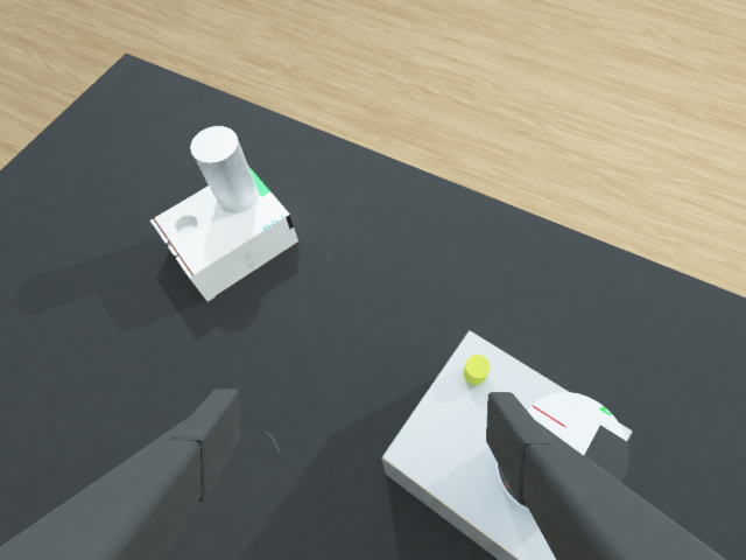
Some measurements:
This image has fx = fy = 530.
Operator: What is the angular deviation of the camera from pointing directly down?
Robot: Roughly 28°.
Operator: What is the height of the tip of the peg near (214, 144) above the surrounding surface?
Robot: Roughly 1.9 inches.
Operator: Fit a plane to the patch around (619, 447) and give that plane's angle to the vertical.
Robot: Roughly 90°.
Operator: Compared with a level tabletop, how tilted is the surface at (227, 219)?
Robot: Roughly 1°.
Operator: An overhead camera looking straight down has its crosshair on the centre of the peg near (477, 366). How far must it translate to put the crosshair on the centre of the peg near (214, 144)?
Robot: Roughly 7.4 inches.
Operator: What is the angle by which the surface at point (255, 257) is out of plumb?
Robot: Roughly 0°.
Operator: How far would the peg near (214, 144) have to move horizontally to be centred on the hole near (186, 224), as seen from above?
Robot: Roughly 1.5 inches.
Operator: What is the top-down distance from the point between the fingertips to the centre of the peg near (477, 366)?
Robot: Roughly 2.6 inches.
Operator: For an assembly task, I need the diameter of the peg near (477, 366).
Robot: Roughly 0.5 inches.
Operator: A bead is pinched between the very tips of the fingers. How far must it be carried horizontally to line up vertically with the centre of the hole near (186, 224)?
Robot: Roughly 7.7 inches.
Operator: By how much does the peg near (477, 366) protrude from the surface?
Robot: Roughly 0.4 inches.
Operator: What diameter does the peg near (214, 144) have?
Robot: Roughly 1.0 inches.
